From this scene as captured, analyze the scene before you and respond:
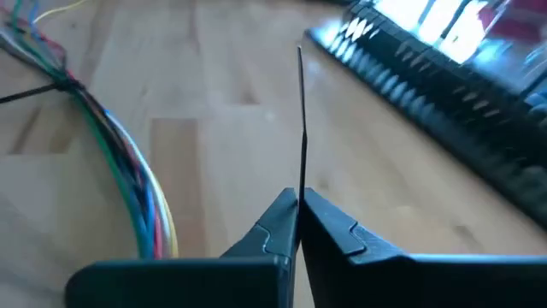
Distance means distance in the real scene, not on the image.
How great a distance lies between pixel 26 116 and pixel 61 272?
113 millimetres

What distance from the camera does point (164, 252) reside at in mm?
129

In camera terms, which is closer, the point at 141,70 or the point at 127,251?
the point at 127,251

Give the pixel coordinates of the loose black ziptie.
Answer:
[301,185]

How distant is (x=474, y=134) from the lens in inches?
10.88

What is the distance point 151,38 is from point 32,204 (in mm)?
202

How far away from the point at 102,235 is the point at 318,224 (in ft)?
0.367

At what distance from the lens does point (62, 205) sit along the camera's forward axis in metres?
0.138

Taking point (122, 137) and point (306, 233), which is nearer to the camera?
point (306, 233)

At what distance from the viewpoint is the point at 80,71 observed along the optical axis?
21.6cm

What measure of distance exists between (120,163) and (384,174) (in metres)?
0.182

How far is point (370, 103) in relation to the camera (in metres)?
0.288

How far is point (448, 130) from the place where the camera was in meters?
0.273

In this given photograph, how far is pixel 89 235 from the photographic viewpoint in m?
0.131

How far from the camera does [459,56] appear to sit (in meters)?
0.319

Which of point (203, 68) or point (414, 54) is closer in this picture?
point (203, 68)

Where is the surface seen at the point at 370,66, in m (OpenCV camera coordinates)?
(0.118, -0.108, 0.340)

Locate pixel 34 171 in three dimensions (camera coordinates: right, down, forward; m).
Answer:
(-0.129, 0.009, 0.148)
